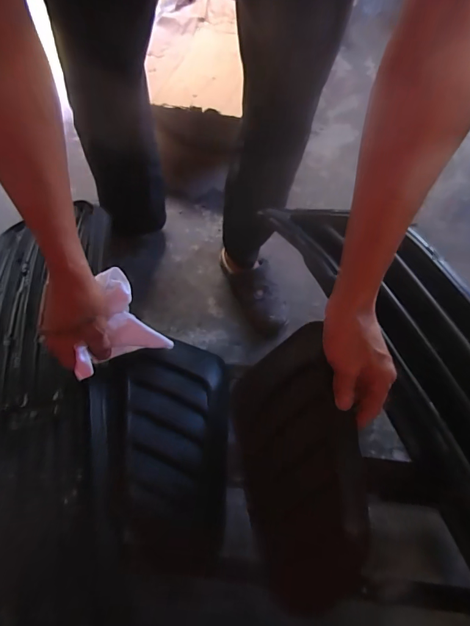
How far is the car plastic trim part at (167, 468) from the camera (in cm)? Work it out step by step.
Edges: (176, 340), (176, 566)
Actual span ≈ 29.7 cm
Apparent span = 566 - 340 = 226 px
Focal length ≈ 380 px
Distance from the camera = focal length * actual span / apparent span = 380 * 29.7 / 226 = 49.9 cm
